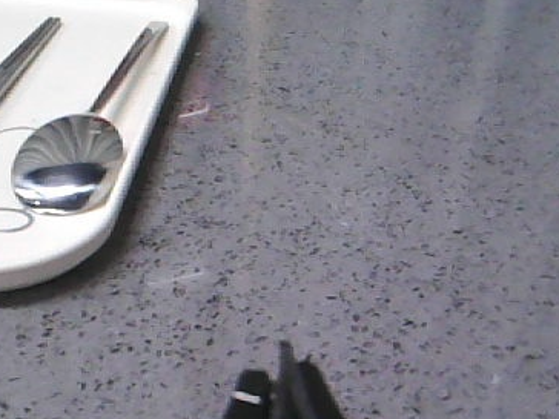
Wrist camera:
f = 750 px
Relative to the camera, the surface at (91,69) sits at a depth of 35 centimeters.
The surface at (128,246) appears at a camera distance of 24 centimeters.
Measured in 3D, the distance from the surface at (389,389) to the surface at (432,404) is 1 centimeter.
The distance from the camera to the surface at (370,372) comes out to 20 centimeters.
